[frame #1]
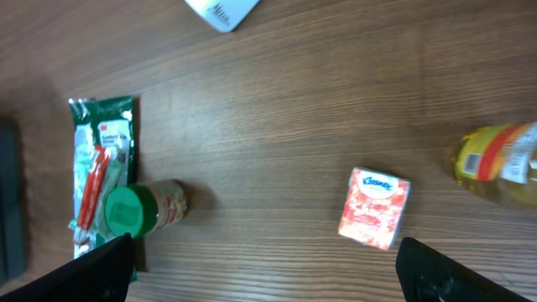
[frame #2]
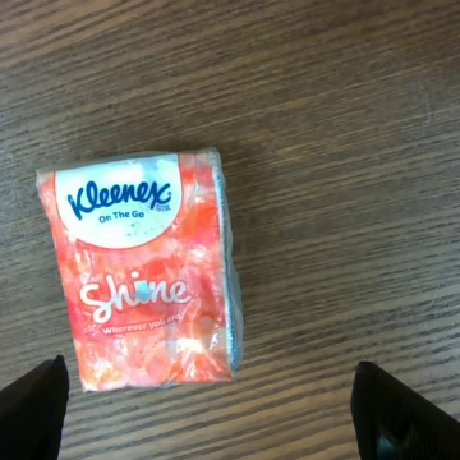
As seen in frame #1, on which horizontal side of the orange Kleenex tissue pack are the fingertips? left
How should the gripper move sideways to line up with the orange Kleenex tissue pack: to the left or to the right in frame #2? left
